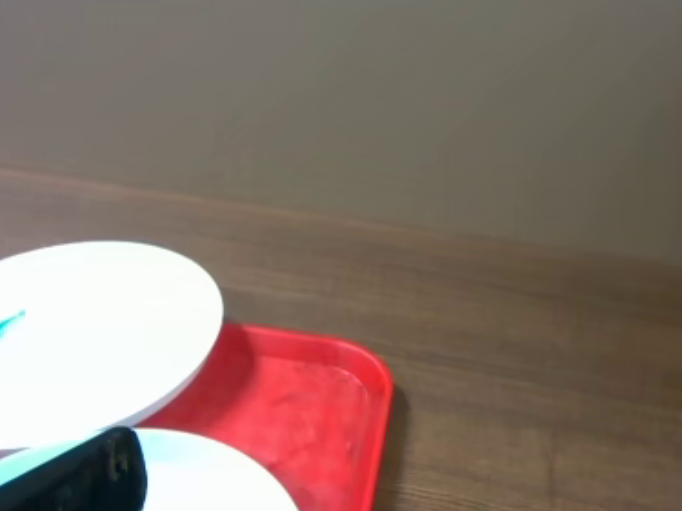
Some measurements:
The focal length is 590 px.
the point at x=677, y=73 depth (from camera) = 0.486 meters.
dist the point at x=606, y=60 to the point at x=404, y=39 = 0.184 meters.
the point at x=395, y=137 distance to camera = 0.582 meters.
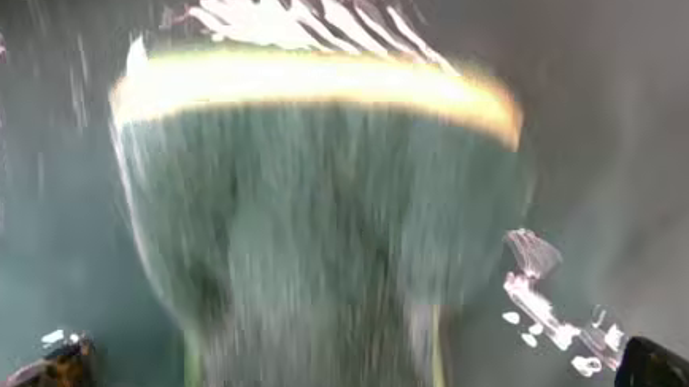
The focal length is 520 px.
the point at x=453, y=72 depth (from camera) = 0.087 meters.
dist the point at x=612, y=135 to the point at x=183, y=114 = 0.075 meters.
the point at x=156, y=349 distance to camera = 0.096 meters.
